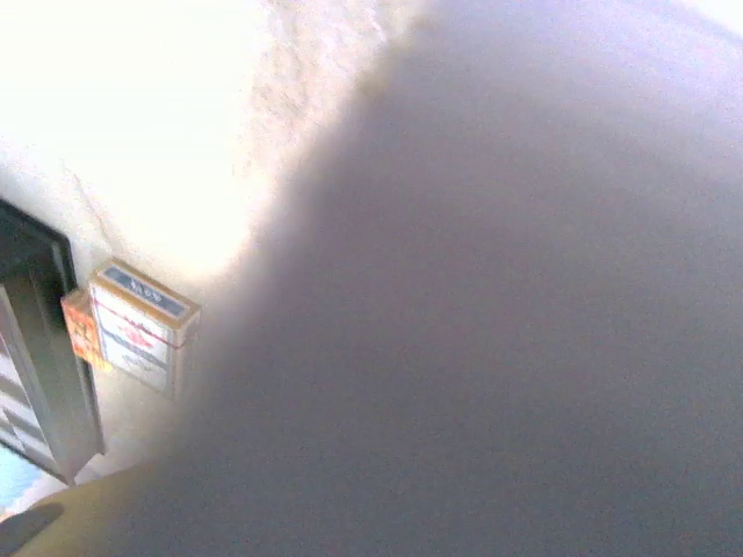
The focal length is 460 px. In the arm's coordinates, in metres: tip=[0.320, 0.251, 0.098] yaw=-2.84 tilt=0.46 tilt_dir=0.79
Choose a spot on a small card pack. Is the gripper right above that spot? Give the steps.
Small card pack: pixel (134, 326)
Where the gripper would land: (472, 238)
Offset right in the picture ≈ -0.170 m
Offset up in the picture ≈ -0.085 m
Picture right, in the arm's axes = (cos(yaw), sin(yaw)) = (cos(-2.84), sin(-2.84)) = (-0.955, -0.297)
Picture up, in the arm's axes = (-sin(yaw), cos(yaw)) = (0.297, -0.955)
Move = offset right · picture right + offset up · picture up = -0.170 · (-0.955, -0.297) + (-0.085) · (0.297, -0.955) = (0.137, 0.132) m
New position = tip + move = (0.320, 0.251) + (0.137, 0.132) = (0.457, 0.383) m
Length of the move = √(0.137² + 0.132²) = 0.190 m
Lined up (within 0.02 m)? 0.190 ≥ 0.02, so no
